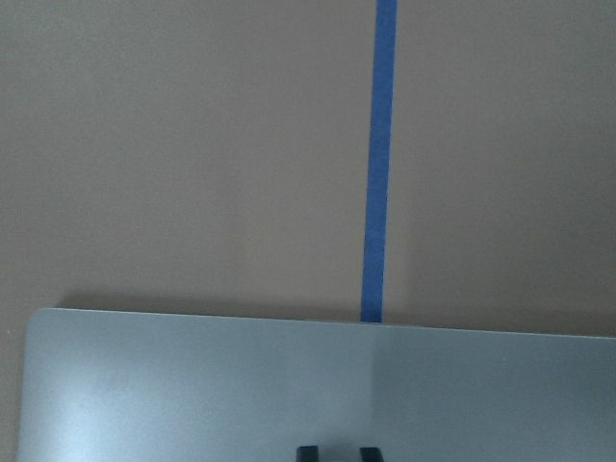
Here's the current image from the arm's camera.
From where the picture was taken, point <46, 168> is about 9 inches away.
The camera is separated from point <217, 147> by 9 inches.
The distance from the camera to point <407, 175> comes out to 9 inches.
Point <81, 436> has a depth from the camera of 8 inches.
Point <586, 124> has a depth from the camera of 8 inches.
From the viewpoint of this photo, point <370, 99> is 9 inches away.
